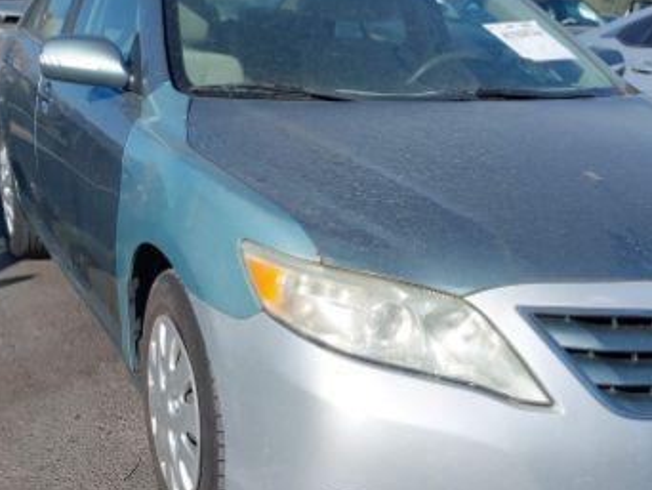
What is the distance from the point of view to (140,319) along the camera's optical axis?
9.66 ft

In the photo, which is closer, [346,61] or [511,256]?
[511,256]

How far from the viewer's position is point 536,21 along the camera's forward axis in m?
3.81

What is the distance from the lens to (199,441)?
2403 millimetres

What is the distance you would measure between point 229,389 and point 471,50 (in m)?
1.78

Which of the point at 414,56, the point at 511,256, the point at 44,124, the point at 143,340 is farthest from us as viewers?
the point at 44,124

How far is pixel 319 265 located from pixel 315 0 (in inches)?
65.3

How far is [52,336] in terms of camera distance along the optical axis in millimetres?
4365

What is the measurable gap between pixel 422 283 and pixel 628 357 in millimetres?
439

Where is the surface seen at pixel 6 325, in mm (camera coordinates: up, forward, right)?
(-356, 4513, -1398)

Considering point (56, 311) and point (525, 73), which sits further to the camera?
point (56, 311)

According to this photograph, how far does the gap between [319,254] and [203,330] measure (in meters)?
0.43

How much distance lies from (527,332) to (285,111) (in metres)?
1.21

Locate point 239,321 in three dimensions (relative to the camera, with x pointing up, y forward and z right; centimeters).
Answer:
(-16, 214, -18)

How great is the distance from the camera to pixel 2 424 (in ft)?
11.5

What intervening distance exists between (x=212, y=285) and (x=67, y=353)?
211 centimetres

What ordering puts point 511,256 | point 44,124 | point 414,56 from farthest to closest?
point 44,124
point 414,56
point 511,256

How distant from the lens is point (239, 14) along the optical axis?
3297mm

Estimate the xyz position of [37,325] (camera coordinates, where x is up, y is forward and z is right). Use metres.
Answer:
(-0.36, 4.50, -1.26)

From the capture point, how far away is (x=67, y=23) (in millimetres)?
4286

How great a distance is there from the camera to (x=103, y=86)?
3.22 m

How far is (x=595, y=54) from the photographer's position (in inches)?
154

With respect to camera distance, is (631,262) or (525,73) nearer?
(631,262)
